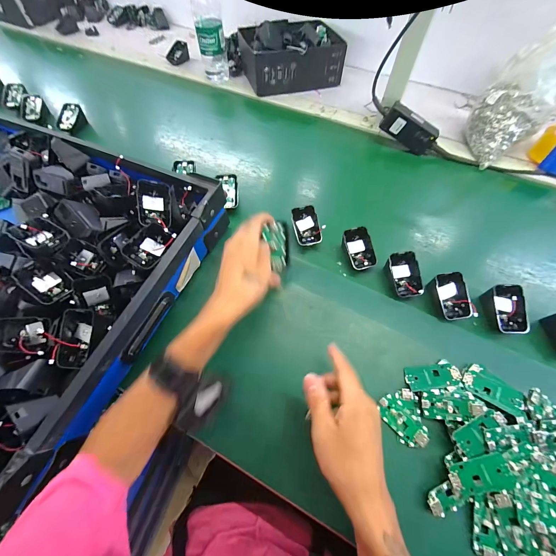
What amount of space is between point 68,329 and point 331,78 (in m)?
0.81

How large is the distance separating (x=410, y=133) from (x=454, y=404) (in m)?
0.52

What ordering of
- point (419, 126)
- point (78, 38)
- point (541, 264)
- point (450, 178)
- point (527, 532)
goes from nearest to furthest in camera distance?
point (527, 532)
point (541, 264)
point (419, 126)
point (450, 178)
point (78, 38)

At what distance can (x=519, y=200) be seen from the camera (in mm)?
575

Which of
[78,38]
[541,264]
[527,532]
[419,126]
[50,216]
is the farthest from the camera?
[78,38]

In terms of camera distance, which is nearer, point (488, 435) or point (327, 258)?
point (488, 435)

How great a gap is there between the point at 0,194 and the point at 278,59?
65.3 cm

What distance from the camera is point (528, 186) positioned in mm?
558

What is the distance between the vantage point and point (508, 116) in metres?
0.51

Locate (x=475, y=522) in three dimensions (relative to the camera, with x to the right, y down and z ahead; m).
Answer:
(0.217, 0.269, 0.281)

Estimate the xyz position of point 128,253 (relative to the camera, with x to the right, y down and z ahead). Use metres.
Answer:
(-0.193, -0.032, 0.330)

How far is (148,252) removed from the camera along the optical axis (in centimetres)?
35.5

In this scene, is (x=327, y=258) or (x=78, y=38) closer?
(x=327, y=258)

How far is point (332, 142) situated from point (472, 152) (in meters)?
0.32

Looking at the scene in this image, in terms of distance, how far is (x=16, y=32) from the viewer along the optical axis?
2.907 ft

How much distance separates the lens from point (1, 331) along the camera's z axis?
0.32 meters

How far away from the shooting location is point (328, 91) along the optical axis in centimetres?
69.0

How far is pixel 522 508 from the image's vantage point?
10.74 inches

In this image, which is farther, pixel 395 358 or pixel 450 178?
pixel 450 178

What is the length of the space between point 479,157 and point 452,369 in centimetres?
47.4

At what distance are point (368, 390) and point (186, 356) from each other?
0.24 m

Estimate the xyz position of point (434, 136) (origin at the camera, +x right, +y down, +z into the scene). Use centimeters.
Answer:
(32.5, -29.3, 53.1)

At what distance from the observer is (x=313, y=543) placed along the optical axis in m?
0.38
